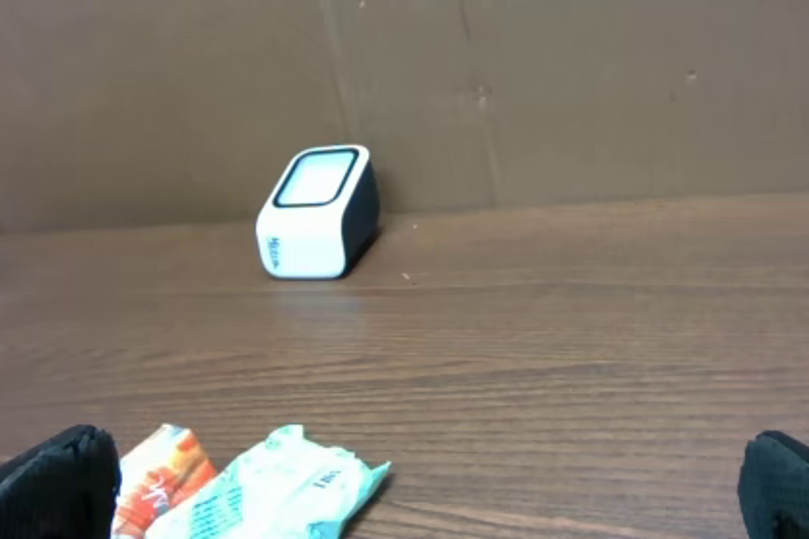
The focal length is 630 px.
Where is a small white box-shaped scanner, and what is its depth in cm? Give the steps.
Location: (317, 225)
Endpoints: (260, 212), (379, 212)
Span in pixels = 379 - 260 = 119 px
Real span ≈ 11.3 cm
Depth = focal length × real span / span in pixels = 630 × 11.3 / 119 = 59.8 cm
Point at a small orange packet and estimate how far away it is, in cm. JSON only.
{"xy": [165, 466], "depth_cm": 31.4}
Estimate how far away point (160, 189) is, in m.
0.81
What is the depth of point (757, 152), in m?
0.57
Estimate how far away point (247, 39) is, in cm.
67.1
